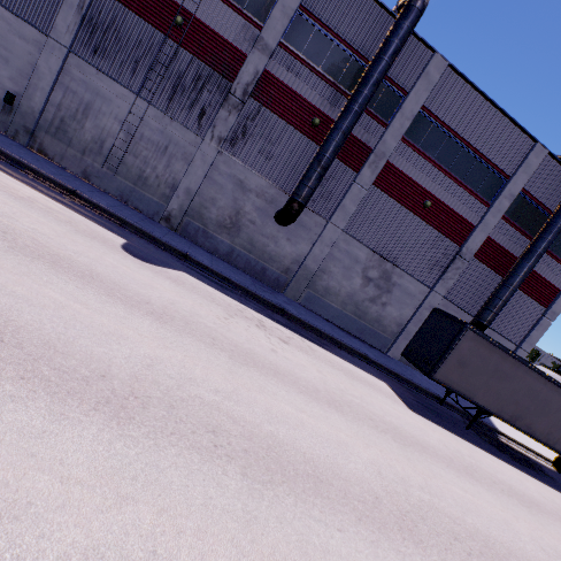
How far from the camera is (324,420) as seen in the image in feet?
26.8

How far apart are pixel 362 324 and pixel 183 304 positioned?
1549 centimetres

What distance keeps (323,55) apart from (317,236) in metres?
9.05

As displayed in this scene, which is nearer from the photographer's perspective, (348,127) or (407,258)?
(348,127)

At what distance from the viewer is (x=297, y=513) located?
182 inches

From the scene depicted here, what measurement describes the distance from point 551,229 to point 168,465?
24970 millimetres

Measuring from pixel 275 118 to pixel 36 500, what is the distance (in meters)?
19.8

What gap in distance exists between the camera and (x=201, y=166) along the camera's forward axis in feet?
63.5

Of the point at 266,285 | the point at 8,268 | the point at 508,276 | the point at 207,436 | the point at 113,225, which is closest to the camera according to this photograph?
the point at 207,436

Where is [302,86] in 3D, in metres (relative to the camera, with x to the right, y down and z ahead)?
(1.08, -9.85, 19.67)

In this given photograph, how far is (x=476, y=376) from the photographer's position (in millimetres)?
16371

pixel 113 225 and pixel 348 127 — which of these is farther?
pixel 348 127

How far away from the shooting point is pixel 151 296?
9105 millimetres

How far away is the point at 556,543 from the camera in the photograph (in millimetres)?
9578

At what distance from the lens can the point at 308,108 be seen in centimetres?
1994

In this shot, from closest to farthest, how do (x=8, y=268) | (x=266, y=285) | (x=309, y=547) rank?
(x=309, y=547) < (x=8, y=268) < (x=266, y=285)

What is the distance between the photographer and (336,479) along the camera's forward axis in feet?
19.7

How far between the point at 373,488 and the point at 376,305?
17269mm

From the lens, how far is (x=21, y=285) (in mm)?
5900

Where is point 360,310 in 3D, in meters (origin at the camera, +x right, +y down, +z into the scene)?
(4.87, 1.95, 23.00)

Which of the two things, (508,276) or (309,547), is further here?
(508,276)

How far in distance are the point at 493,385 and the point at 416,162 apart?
12453 mm

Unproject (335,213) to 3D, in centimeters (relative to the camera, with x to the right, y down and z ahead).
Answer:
(300, -370, 2117)
